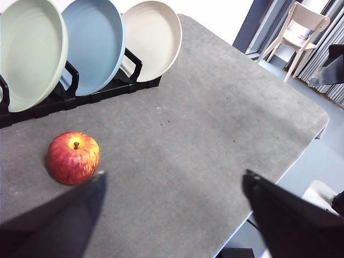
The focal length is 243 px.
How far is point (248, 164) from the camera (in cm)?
54.8
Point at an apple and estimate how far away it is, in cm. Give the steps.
Position in the image: (73, 157)
Edges: (73, 131), (73, 184)
Apparent size = 184 - 131 = 53 px
Physical size ~ 8.0 cm
Depth = focal length * physical size / apparent size = 243 * 8.0 / 53 = 36.7 cm
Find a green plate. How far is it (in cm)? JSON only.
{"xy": [29, 53], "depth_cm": 43.4}
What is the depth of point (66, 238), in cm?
9.2
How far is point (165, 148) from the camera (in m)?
0.497
